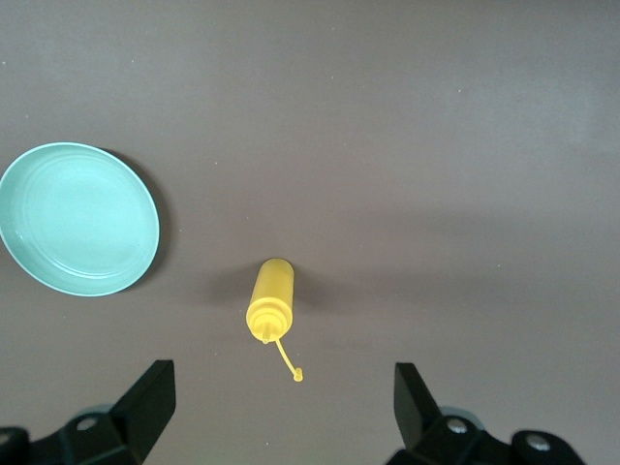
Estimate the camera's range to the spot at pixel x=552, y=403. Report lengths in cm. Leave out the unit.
59.1
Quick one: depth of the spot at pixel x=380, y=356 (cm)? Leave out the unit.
55.8
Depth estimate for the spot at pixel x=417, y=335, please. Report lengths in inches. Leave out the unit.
21.6
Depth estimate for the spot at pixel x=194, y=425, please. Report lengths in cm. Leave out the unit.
58.2
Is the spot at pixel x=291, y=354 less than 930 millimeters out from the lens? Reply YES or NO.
YES
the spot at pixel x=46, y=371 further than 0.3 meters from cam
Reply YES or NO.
YES
